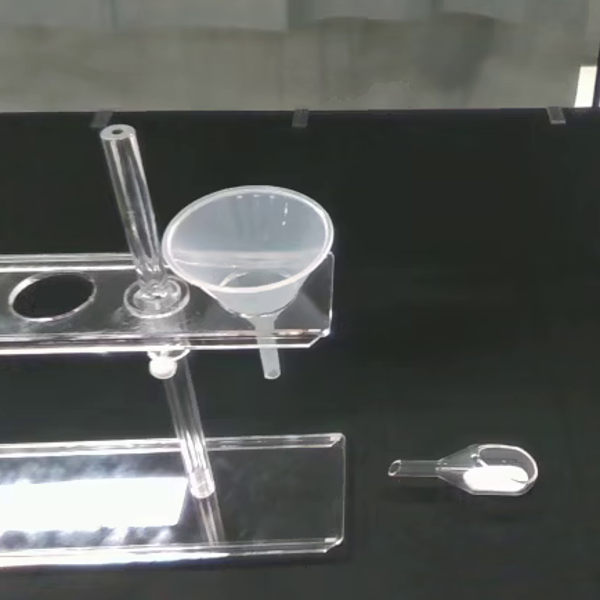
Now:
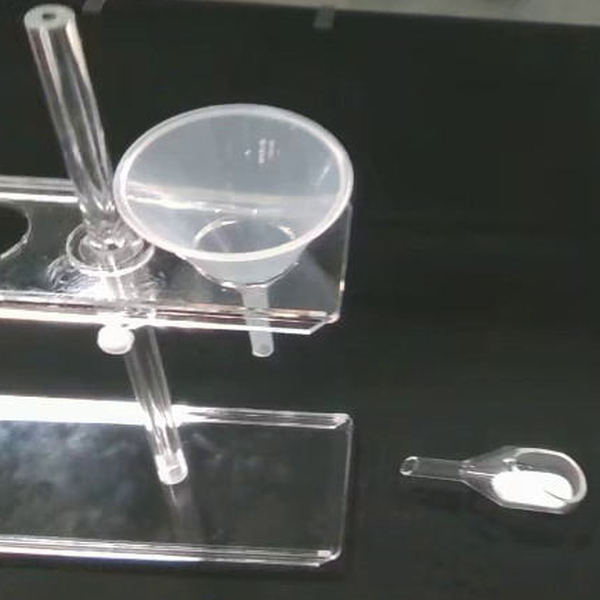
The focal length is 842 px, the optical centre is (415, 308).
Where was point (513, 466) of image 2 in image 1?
[479, 460]
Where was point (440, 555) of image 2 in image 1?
[424, 536]
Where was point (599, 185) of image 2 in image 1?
[539, 239]
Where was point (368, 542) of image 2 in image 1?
[365, 531]
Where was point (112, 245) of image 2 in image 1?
[158, 296]
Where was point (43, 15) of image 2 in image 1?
[113, 131]
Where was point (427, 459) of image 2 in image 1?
[409, 461]
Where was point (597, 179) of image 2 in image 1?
[538, 234]
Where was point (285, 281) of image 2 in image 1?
[287, 312]
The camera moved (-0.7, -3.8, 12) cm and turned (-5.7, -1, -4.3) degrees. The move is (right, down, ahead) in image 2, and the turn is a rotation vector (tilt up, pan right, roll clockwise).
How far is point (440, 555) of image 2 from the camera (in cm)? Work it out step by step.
Match in image 1: (424, 536)
Lens distortion: small
With the camera's turn undone = (424, 536) rotated by (5.7, 1, 4.3) degrees = (425, 449)
Disparity in y = 449 - 555 = -106 px
Pixels from centre = 449 - 308 = 141 px
Depth = (focal length * move down - pixels from centre * move ahead) / disparity = (842 * (-3.8) - 141 * 12) / (-106) = (-3199.6 - 1692) / (-106) = -4891.6 / (-106) = 46.1 cm
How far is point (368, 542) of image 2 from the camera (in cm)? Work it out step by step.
Match in image 1: (365, 531)
Lens distortion: small
With the camera's turn undone = (365, 531) rotated by (5.7, 1, 4.3) degrees = (367, 440)
Disparity in y = 440 - 542 = -102 px
Pixels from centre = 440 - 308 = 132 px
Depth = (focal length * move down - pixels from centre * move ahead) / disparity = (842 * (-3.8) - 132 * 12) / (-102) = (-3199.6 - 1584) / (-102) = -4783.6 / (-102) = 46.9 cm
